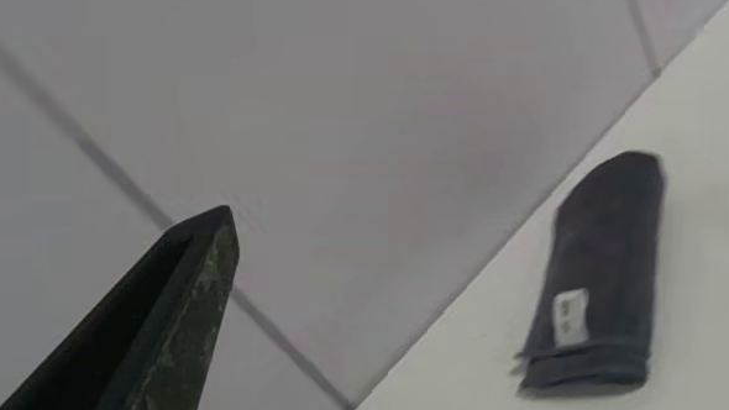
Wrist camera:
> How far back from the lens is the point at (104, 388) in m? Digits only.
0.091
> Give me the depth of the point at (177, 248). In m, please. Digits only.
0.115
> Check if the point at (281, 221) is closer to camera than the point at (473, 293).
yep
> Depth reading at the point at (466, 406) in m? Digits only.
0.568
> distance the point at (104, 388) and the point at (418, 380)
In m, please. Digits only.
0.537
> Depth estimate for the point at (701, 131), please. In m, please. Digits only.
0.636
> Please determine how far apart the point at (281, 221) and the point at (701, 131) are. In m, please. Digits only.
0.353
> camera to the point at (418, 380) distance pls
In m, please. Digits only.
0.610
